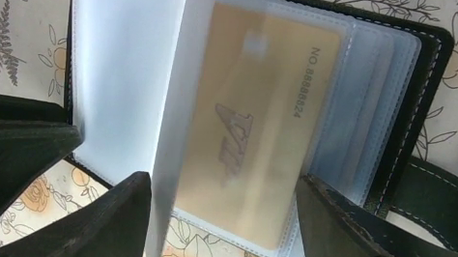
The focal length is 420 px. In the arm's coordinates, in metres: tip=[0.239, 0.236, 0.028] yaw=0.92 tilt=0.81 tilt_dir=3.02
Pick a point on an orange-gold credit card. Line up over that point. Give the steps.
Orange-gold credit card: pixel (250, 128)
Spot straight below the gripper: (246, 169)
Offset right in the picture ~ 0.002 m
Offset up in the picture ~ 0.017 m
Picture right, in the arm's axes = (cos(yaw), sin(yaw)) = (cos(0.92), sin(0.92)) = (0.606, 0.796)
Picture up, in the arm's axes = (-sin(yaw), cos(yaw)) = (-0.796, 0.606)
Move = offset right * picture right + offset up * picture up = 0.002 * (0.606, 0.796) + 0.017 * (-0.796, 0.606) = (-0.012, 0.012) m
New position = tip + move = (0.239, 0.236) + (-0.012, 0.012) = (0.227, 0.248) m
Distance to move = sqrt((-0.012)**2 + 0.012**2) = 0.017 m
Lined up to begin with (within 0.02 m)? 0.017 < 0.02, so yes
